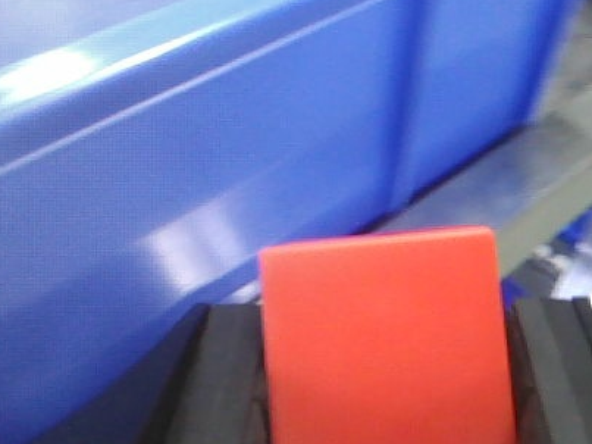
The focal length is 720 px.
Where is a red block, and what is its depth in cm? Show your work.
Position in the image: (387, 363)
Opposite edges: (268, 372), (506, 347)
Size in pixels = sqrt((506 - 268)**2 + (372 - 347)**2) = 239 px
Real size ~ 3.4 cm
Depth = focal length * real size / size in pixels = 720 * 3.4 / 239 = 10.2 cm
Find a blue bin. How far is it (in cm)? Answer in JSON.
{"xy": [213, 52], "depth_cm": 18.9}
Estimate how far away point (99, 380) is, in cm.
25.3
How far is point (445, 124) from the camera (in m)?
0.321
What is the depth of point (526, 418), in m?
0.097
